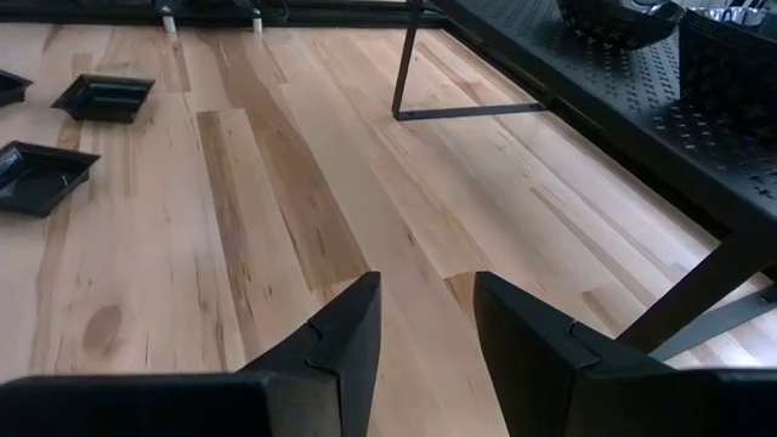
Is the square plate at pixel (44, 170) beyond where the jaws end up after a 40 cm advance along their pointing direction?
no
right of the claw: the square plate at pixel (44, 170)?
no
